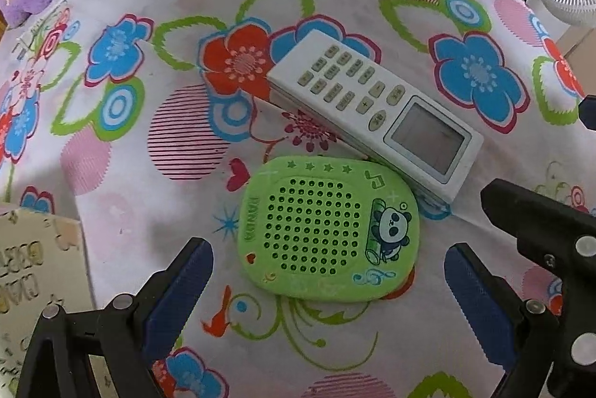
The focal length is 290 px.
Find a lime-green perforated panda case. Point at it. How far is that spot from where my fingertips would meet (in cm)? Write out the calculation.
Where the fingertips would meet: pixel (326, 234), depth: about 13.1 cm
Lime-green perforated panda case: pixel (327, 229), depth: about 14.0 cm
Ahead = object depth - fingertip depth = 14.0 - 13.1 = 0.9 cm
Right of the fingertips: about 0.1 cm
Down from the fingertips: about 0.0 cm
Total distance = sqrt(ahead^2 + right^2 + down^2) = sqrt(0.9^2 + 0.1^2 + 0.0^2) = 0.9 cm
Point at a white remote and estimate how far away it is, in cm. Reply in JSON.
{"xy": [377, 113], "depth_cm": 14.7}
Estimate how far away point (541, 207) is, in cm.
6.8
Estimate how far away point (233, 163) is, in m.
0.158
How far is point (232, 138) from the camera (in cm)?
16.2
